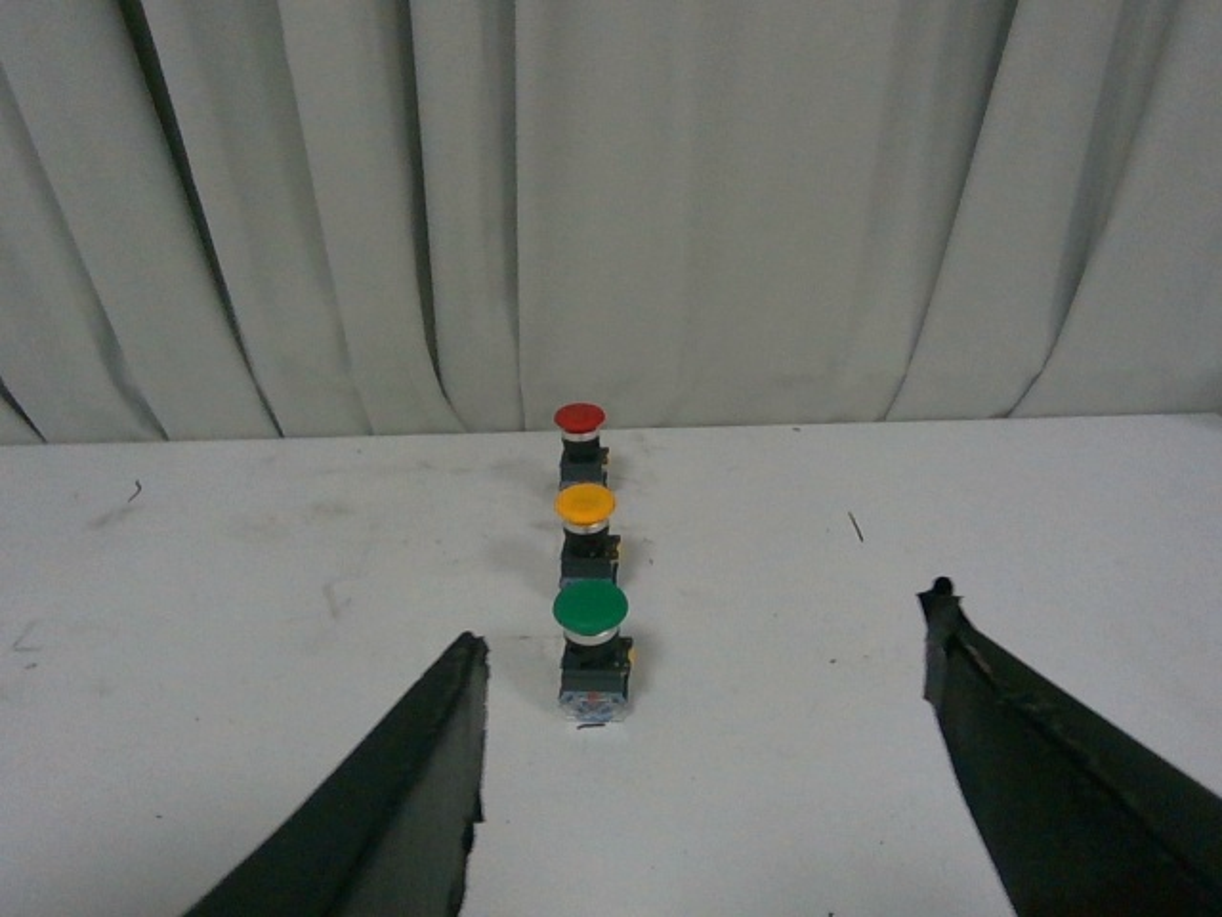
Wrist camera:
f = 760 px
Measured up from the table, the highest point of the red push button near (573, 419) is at 7.7 cm.
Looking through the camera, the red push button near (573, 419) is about 56.3 cm away.
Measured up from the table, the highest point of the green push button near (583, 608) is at 8.0 cm.
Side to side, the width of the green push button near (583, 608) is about 3.7 cm.
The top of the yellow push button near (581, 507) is 8.1 cm above the table.
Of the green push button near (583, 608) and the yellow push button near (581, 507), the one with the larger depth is the yellow push button.
